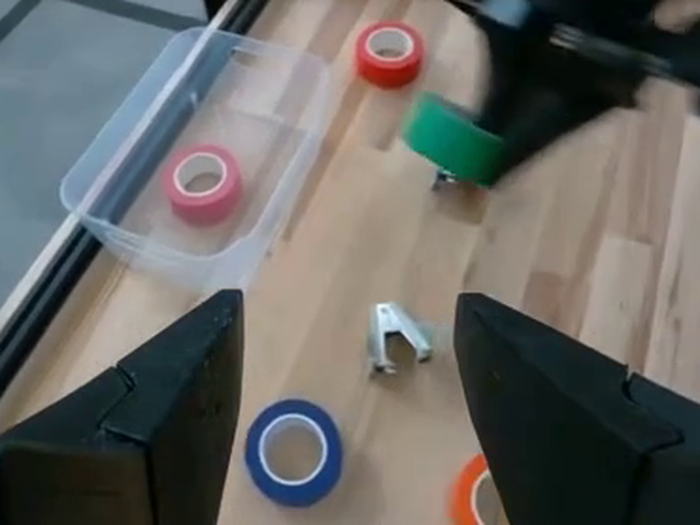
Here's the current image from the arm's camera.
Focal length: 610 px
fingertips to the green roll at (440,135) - 214 millimeters
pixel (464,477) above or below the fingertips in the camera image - below
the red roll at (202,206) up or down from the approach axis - down
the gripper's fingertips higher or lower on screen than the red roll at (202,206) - lower
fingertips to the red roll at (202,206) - 382 millimeters
